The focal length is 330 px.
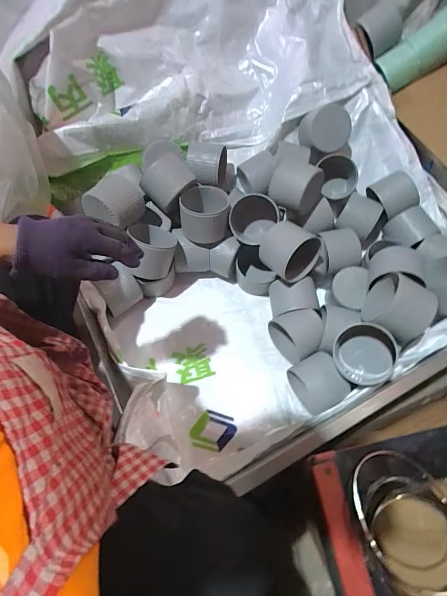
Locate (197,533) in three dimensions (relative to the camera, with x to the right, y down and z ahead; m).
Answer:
(-0.026, 0.229, 0.326)

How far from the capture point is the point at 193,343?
30.23 inches

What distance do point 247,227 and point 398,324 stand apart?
0.389 metres

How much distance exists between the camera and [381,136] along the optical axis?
0.872 meters

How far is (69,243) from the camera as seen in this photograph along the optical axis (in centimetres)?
37.1

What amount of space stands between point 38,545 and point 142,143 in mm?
789

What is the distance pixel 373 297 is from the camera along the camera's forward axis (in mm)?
692

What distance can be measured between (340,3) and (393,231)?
2.156 feet

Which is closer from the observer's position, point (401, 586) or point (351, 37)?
point (401, 586)

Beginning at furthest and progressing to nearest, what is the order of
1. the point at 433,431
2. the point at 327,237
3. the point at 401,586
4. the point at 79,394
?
the point at 327,237, the point at 79,394, the point at 433,431, the point at 401,586

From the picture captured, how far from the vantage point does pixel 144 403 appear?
53.7 centimetres

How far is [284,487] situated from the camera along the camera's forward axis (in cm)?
50.6

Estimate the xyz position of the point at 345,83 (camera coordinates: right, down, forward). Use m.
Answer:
(0.311, -0.547, 0.851)

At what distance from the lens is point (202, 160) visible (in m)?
0.766

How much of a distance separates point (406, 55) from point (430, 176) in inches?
12.35

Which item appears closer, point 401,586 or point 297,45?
point 401,586

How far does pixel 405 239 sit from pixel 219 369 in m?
0.533

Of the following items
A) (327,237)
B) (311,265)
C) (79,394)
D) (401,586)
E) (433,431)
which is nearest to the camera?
(401,586)

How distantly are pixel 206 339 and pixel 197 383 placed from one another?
0.337 feet

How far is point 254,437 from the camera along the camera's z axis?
2.208 ft

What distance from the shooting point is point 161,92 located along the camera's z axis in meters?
0.818

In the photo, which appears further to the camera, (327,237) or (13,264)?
(327,237)

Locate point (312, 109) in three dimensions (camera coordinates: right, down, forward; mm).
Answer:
(224, -477, 845)
